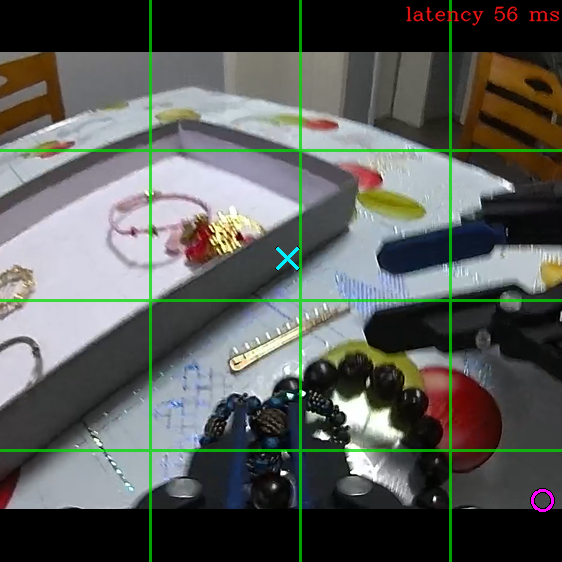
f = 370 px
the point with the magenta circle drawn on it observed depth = 4.2 inches
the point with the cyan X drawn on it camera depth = 7.9 inches
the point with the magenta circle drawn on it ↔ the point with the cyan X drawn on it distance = 6.9 inches
